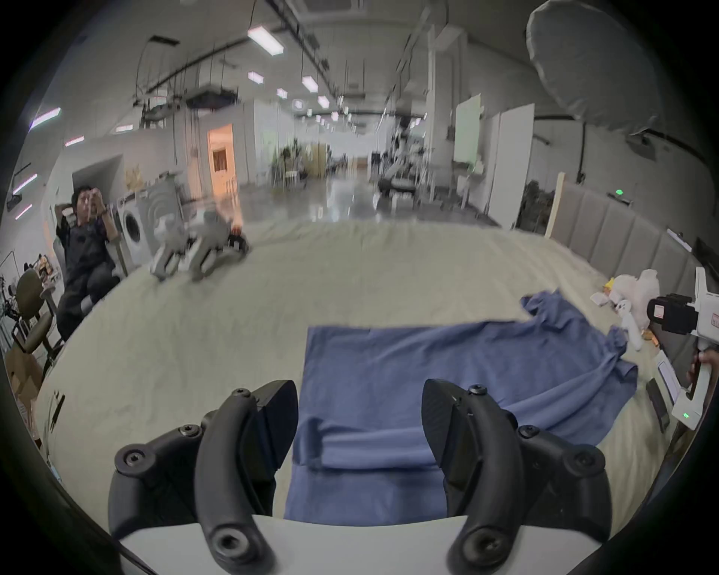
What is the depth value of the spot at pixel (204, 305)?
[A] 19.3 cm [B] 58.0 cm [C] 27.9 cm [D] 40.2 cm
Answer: [D]
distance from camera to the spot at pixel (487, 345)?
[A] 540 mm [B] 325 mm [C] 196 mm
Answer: [B]
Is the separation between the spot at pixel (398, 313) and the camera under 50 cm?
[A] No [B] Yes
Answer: [B]
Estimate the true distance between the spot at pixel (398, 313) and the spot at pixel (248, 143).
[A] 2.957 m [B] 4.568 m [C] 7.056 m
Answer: [C]
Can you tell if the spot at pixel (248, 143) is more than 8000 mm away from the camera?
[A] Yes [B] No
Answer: [B]
